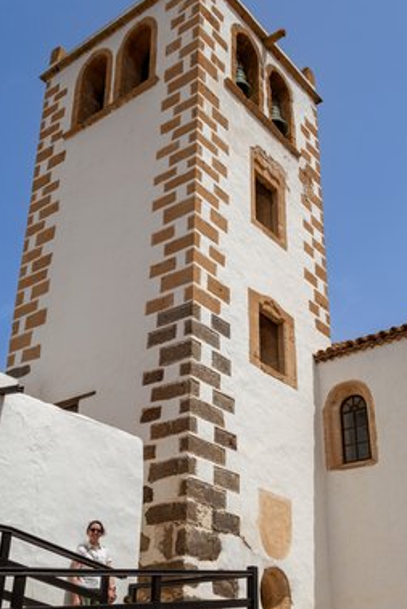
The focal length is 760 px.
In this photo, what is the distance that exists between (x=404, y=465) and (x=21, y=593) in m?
6.55

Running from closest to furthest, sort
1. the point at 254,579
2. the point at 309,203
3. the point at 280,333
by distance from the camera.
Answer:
the point at 254,579 < the point at 280,333 < the point at 309,203

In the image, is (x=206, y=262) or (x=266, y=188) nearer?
(x=206, y=262)

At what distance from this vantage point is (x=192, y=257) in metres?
9.68

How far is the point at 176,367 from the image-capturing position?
8.98 m

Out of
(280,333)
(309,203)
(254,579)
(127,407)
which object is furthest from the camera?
(309,203)

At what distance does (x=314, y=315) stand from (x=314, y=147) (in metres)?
4.05

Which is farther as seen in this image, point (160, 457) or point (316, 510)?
point (316, 510)

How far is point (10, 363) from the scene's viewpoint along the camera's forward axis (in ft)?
37.2

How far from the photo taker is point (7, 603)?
7.00m

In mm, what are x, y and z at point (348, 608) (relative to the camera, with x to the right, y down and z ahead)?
(1903, 3992, 9825)

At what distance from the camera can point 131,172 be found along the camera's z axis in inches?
452

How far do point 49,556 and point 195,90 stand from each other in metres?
6.95

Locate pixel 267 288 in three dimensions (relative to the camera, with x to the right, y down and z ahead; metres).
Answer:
(0.93, -0.23, 11.13)

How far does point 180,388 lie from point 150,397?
0.50 m

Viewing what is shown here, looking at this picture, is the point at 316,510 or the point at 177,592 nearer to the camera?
the point at 177,592

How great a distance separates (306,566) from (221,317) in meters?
3.41

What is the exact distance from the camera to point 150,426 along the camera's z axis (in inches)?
350

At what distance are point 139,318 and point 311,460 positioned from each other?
10.4 feet

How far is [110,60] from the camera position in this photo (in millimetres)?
13760

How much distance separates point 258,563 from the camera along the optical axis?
29.1ft

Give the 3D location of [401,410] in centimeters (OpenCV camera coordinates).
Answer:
(271, 146, 1042)

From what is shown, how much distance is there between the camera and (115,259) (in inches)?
422
